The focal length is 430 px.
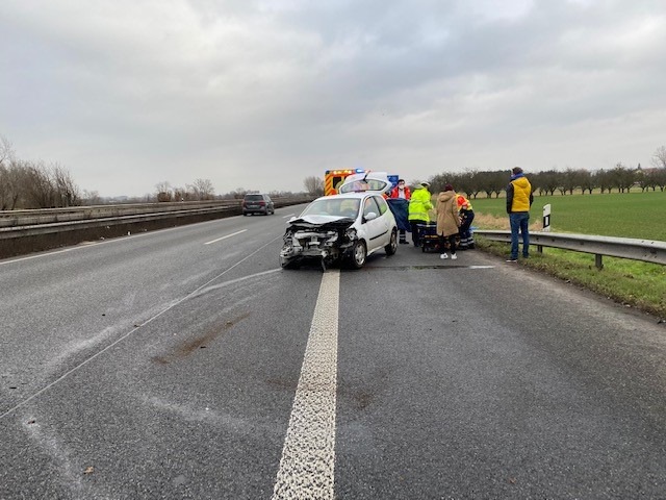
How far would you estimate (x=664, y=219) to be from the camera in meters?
27.1

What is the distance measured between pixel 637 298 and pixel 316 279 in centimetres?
494

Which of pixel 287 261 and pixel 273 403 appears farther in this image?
pixel 287 261

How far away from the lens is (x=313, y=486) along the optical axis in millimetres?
2289

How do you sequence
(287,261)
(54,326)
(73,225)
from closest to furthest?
(54,326) < (287,261) < (73,225)

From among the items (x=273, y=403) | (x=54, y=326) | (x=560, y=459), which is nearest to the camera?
(x=560, y=459)

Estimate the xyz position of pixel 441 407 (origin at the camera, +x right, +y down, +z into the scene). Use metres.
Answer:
(0.78, 1.12, 3.10)

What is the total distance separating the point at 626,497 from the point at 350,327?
124 inches

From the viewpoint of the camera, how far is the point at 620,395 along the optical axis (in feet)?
10.7

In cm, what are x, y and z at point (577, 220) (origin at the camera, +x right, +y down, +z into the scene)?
(1580, -192, 2812)

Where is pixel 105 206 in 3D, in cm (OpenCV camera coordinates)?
(-1020, -194, 1948)

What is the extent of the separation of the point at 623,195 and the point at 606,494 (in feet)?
297

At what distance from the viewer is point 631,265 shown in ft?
36.7

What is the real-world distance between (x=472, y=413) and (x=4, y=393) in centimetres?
358

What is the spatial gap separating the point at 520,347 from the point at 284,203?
180 feet

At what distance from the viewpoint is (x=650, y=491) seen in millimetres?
2211

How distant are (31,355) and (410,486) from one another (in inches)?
153

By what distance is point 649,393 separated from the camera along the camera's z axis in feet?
10.8

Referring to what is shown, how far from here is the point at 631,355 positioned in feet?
13.4

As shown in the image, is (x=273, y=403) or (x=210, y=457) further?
(x=273, y=403)

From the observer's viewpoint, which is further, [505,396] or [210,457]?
[505,396]

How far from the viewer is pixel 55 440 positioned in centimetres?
275

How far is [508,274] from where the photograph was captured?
328 inches
